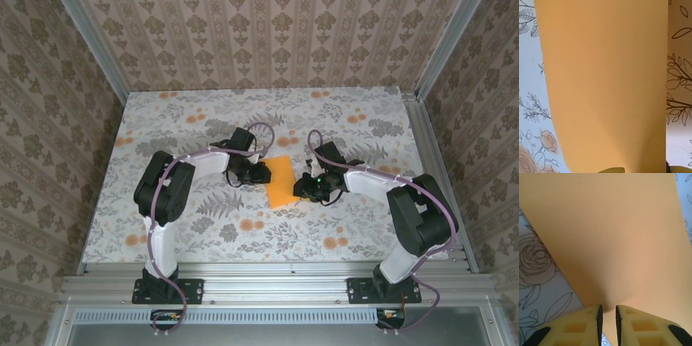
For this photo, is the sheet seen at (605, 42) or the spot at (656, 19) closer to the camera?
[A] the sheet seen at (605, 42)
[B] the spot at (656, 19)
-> B
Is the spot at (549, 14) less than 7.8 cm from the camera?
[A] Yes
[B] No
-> B
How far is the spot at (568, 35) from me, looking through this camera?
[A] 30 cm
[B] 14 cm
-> B
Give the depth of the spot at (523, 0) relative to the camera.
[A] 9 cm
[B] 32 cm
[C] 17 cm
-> C
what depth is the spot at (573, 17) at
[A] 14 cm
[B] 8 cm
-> A
